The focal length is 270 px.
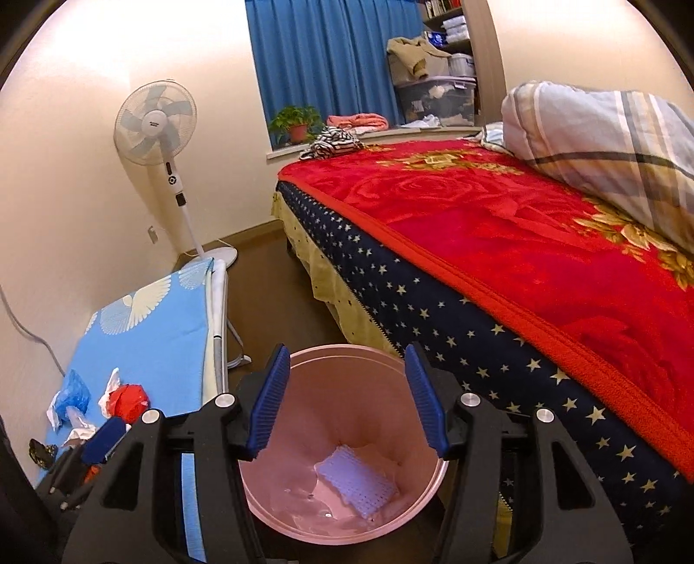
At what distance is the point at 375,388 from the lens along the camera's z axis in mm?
346

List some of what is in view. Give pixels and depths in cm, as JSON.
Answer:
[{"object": "pink bin", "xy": [347, 438], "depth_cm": 43.7}, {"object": "white foam sheet", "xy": [358, 480], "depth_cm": 38.7}, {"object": "bed", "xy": [521, 269], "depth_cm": 19.5}]

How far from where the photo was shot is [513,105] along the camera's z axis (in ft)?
1.490

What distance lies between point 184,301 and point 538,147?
2.799ft

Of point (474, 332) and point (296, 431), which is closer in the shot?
point (474, 332)

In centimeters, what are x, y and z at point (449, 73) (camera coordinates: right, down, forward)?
(90.1, -187.0, 166.2)

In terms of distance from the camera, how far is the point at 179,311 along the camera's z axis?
0.455 metres

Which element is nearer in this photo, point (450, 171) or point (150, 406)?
point (150, 406)

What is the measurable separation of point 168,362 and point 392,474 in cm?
43.5

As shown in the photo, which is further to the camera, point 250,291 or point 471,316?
point 250,291

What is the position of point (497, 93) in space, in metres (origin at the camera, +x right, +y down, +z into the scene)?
(1.360, -1.731, 1.645)

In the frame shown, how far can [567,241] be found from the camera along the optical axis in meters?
0.212

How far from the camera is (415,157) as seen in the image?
0.689m

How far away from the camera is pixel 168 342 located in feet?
1.274

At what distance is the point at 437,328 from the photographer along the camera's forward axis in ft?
0.738

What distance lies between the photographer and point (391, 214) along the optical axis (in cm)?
35.0

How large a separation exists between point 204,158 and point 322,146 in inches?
33.05

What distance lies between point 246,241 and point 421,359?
1.708m
